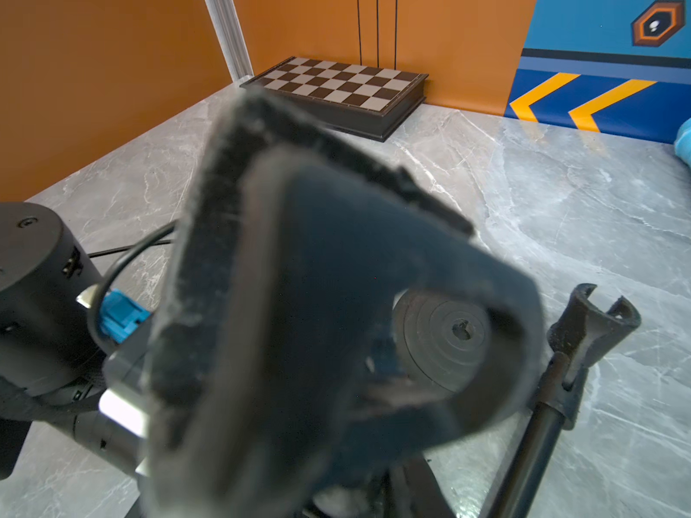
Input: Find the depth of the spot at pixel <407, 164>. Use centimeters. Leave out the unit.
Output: 40.3
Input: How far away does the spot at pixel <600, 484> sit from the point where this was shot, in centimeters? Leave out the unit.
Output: 18.0
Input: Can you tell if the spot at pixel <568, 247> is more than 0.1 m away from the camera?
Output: yes
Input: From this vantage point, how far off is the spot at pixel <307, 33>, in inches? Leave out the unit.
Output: 22.8
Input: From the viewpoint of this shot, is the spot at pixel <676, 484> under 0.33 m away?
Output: yes
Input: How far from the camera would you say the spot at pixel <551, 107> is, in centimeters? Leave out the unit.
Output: 44.5
